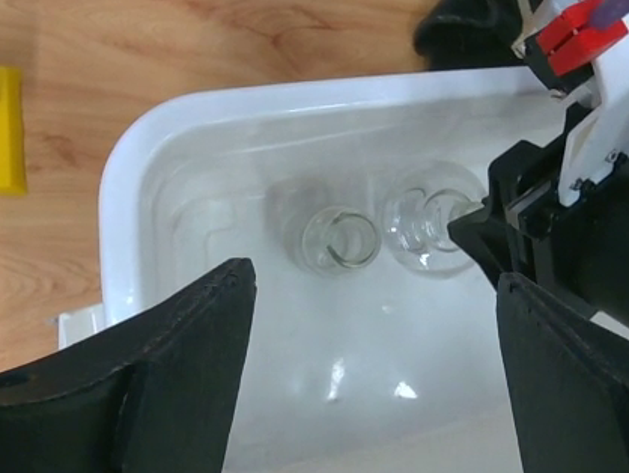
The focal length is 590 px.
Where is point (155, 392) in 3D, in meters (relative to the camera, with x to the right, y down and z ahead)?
(-0.023, 0.023, 0.091)

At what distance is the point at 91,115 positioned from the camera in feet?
1.278

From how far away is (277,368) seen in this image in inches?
16.03

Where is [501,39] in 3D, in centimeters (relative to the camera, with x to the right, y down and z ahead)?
(14.4, -15.1, 43.3)

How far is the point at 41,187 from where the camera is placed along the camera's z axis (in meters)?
0.381

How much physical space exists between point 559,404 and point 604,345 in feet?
0.042

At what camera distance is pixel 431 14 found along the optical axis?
427 mm

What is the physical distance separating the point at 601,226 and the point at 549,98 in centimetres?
8.3

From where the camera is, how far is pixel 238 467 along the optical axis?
0.398 meters

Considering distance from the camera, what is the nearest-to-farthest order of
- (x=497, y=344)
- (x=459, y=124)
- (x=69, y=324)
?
(x=69, y=324)
(x=459, y=124)
(x=497, y=344)

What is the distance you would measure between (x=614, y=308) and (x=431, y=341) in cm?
22.0

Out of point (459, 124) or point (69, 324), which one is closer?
point (69, 324)

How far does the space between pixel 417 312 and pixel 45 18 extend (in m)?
0.319

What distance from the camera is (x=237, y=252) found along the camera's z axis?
404 millimetres

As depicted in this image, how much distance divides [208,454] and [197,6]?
357mm

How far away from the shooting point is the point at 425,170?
0.408m

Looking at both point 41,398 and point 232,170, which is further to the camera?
point 232,170

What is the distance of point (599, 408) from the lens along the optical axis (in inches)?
3.11

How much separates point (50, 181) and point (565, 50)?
0.322 meters

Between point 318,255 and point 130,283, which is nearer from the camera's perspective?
point 130,283

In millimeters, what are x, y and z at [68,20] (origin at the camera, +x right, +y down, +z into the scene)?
(-159, -140, 389)

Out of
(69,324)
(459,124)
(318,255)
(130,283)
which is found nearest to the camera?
(130,283)

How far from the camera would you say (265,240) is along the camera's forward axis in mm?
409
